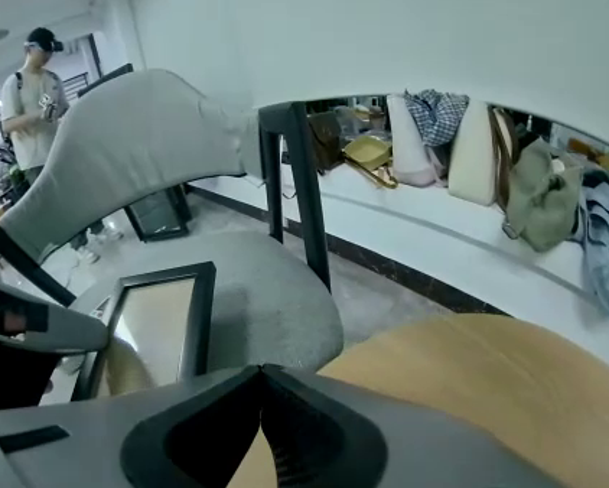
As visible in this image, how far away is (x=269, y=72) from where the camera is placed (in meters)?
0.94

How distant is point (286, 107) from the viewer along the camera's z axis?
0.21 m

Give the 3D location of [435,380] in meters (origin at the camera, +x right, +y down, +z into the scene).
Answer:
(0.106, 0.103, 0.146)

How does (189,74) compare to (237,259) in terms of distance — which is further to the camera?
(189,74)

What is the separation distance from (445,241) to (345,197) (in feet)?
1.18

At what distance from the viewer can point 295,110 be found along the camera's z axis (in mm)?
211

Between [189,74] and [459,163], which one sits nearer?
[459,163]

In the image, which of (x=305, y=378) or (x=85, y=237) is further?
(x=85, y=237)

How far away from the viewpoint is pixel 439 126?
1.588ft

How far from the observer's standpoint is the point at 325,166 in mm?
776

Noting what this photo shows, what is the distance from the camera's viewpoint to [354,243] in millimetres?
889

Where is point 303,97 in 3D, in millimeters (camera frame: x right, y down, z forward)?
(17, -670, 916)

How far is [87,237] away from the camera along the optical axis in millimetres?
1246

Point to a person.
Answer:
[33,98]

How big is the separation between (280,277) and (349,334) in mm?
513

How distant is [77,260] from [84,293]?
1.72m

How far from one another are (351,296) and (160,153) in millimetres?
746

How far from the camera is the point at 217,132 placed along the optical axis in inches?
13.91
